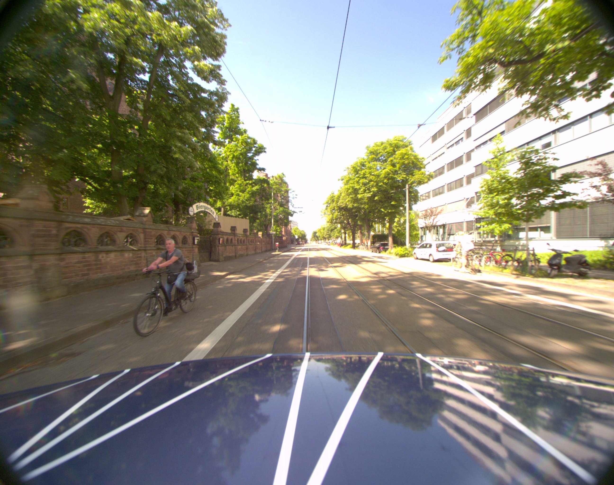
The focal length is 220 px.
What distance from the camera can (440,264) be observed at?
14.1 m

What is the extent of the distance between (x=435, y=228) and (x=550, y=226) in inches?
786

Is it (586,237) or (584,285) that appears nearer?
(584,285)

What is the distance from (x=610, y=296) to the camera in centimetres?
607

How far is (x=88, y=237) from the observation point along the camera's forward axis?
6557mm

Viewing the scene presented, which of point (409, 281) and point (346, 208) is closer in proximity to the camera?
point (409, 281)

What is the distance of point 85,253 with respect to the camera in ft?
21.3

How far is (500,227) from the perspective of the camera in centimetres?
1822

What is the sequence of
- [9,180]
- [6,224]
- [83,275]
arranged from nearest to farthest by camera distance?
[6,224] < [83,275] < [9,180]

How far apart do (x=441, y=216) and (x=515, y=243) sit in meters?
15.0

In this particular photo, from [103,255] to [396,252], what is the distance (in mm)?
20699

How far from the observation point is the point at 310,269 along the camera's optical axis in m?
12.7

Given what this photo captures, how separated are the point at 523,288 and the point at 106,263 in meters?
14.2

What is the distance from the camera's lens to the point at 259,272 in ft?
39.8

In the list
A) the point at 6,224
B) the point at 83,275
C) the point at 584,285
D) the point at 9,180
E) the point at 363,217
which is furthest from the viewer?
the point at 363,217

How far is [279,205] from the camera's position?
5169 centimetres

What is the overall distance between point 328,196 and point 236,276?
32.3m

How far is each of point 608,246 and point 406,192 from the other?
13492mm

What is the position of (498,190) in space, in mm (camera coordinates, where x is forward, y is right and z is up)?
(9819, 8648, 2462)

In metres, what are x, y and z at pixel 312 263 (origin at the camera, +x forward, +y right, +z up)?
(16.15, 0.29, -1.38)

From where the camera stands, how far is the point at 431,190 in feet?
124

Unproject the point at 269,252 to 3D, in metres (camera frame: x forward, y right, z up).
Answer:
(31.40, -5.60, -1.09)

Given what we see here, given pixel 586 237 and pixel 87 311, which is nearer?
pixel 87 311
